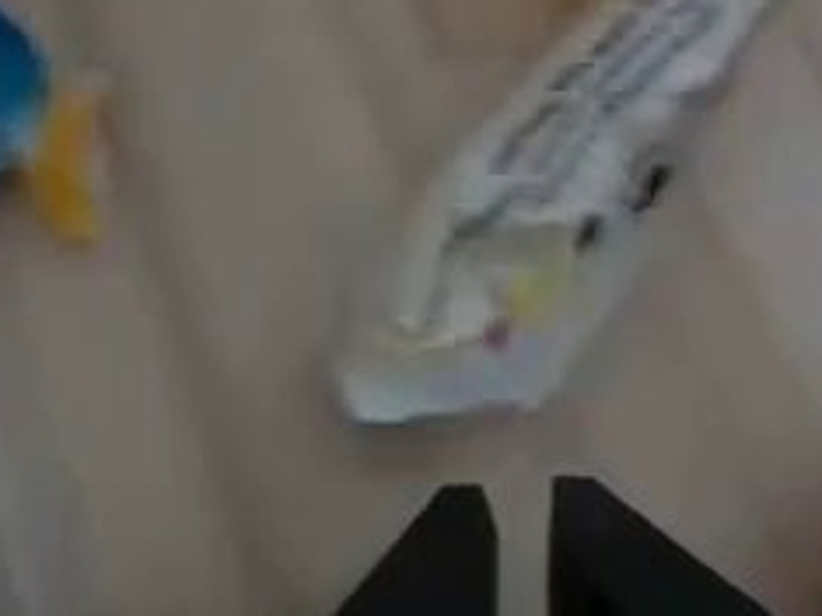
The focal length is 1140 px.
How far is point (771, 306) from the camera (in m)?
0.138
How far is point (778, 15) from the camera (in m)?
0.152
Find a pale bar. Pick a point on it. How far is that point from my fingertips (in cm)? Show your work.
Where the fingertips would meet: pixel (491, 529), depth ≈ 10.9 cm
Pale bar: pixel (575, 155), depth ≈ 12.9 cm
Ahead = object depth - fingertip depth = 12.9 - 10.9 = 2.0 cm
Right of the fingertips ≈ 1.2 cm
Down from the fingertips ≈ -3.9 cm
Straight-line distance = √(ahead² + right² + down²) = √(2.0² + 1.2² + (-3.9)²) = 4.5 cm
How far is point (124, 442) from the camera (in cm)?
11.9
